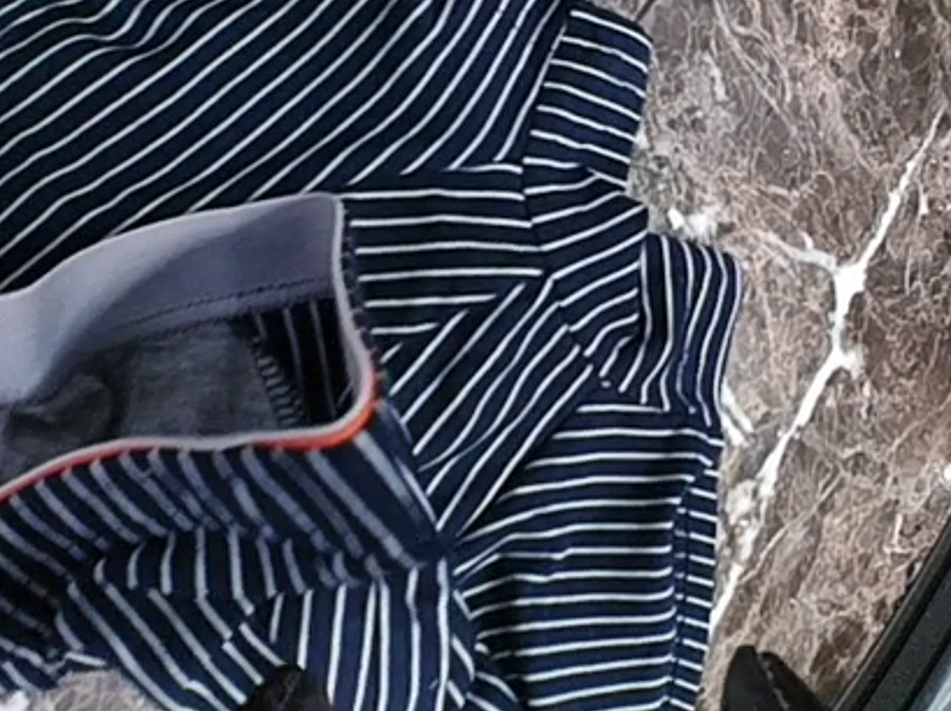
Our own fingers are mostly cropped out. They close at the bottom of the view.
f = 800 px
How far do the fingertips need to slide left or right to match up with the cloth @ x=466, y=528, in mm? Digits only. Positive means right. -14
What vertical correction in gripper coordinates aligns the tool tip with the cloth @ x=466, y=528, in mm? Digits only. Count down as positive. 44
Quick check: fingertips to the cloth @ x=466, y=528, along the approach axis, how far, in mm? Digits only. 83
